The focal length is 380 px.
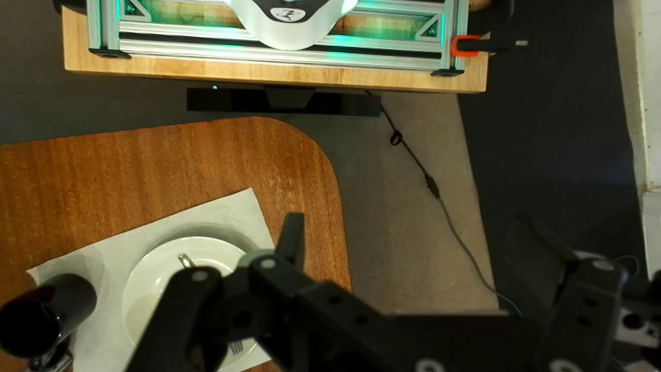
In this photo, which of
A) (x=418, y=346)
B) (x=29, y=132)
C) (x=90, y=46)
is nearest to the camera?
(x=418, y=346)

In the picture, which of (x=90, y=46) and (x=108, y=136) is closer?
(x=90, y=46)

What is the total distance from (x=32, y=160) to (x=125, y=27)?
0.245 meters

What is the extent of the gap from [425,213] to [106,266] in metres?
1.120

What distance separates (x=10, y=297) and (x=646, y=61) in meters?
1.993

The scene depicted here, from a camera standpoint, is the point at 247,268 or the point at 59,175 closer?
the point at 247,268

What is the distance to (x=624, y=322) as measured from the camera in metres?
0.113

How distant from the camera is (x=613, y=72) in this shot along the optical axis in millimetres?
1471

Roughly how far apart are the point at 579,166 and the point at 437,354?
1719 mm

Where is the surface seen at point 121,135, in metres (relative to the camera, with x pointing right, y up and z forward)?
(-0.317, 0.078, 0.567)

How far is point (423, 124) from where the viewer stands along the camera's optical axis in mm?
1418

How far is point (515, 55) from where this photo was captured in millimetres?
1420

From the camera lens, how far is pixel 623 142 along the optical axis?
151.3 centimetres

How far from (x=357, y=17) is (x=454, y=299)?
4.109 feet

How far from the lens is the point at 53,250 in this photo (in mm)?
571

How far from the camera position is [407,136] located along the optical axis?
1415mm

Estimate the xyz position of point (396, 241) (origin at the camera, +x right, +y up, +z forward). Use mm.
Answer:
(243, -207, 1449)

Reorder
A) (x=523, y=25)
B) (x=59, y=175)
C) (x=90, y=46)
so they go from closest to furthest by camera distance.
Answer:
1. (x=90, y=46)
2. (x=59, y=175)
3. (x=523, y=25)

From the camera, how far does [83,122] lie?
1.244 m

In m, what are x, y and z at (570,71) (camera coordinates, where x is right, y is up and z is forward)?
(0.908, 0.443, 1.450)

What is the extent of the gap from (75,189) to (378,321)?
0.623 m

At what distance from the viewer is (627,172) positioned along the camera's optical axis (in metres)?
1.530

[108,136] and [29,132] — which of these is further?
[29,132]
